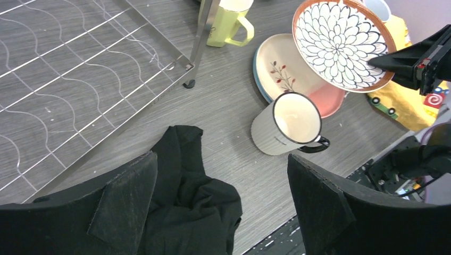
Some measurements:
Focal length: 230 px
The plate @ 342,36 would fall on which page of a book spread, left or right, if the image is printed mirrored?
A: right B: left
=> B
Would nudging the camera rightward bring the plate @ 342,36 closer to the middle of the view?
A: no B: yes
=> B
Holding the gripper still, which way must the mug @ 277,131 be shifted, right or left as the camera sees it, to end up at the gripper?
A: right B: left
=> B
